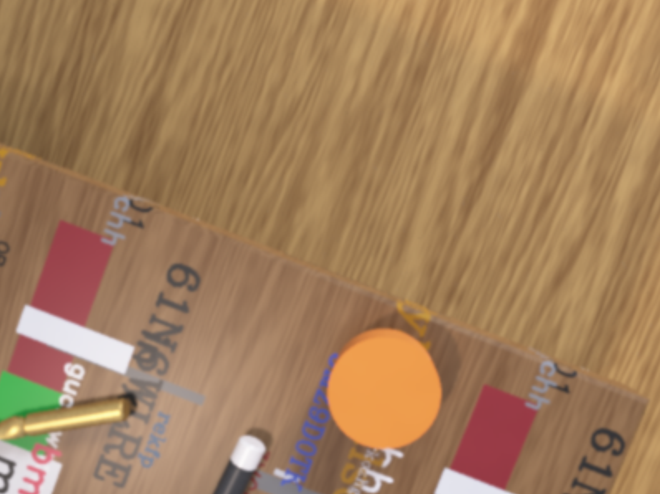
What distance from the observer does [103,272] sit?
0.856 feet

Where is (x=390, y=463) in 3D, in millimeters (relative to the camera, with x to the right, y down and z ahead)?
(24, 85, 254)

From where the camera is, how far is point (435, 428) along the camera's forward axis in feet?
0.830

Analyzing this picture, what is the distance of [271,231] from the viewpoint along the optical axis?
2.908 ft

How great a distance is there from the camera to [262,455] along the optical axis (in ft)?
0.846

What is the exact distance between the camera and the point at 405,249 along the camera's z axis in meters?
0.874

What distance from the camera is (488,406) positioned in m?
0.251

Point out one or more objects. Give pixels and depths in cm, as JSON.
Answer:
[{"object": "cap", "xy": [383, 388], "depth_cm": 23.3}]

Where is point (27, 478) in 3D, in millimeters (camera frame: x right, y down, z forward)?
(-121, 93, 265)

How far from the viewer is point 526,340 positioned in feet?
2.840

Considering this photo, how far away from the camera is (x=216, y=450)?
0.850 feet
